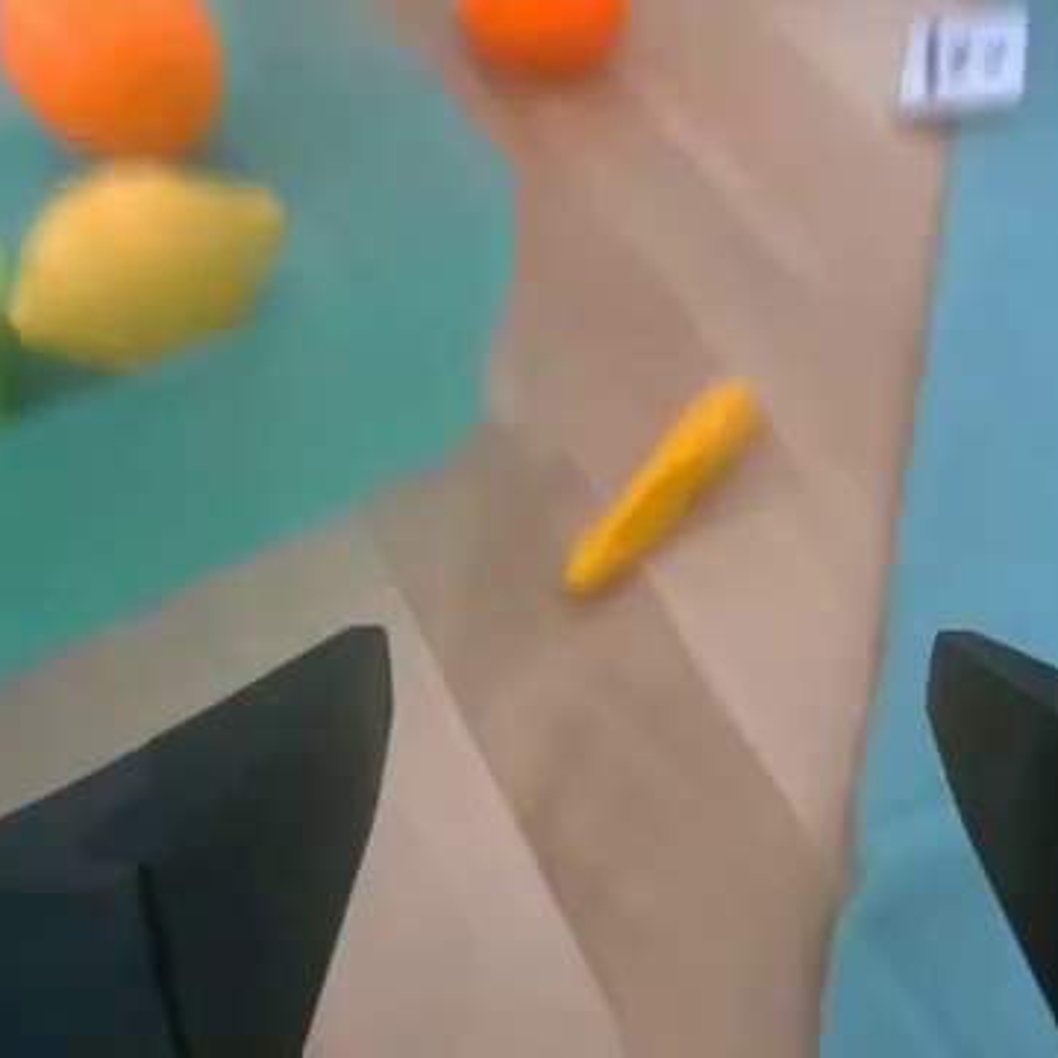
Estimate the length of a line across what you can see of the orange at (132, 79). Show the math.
Physical span ~ 5.1 cm
Endpoints: (10, 79), (221, 79)
Span in the image = 221 - 10 = 211 px
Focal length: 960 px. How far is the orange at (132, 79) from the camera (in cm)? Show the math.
Distance from the camera = focal length * physical span / span in the image = 960 * 5.1 / 211 = 23.2 cm
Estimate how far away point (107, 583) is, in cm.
18.4
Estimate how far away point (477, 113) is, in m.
0.293
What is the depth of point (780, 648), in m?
0.200
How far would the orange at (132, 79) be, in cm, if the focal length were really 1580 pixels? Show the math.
Distance from the camera = focal length * physical span / span in the image = 1580 * 5.1 / 211 = 38.2 cm
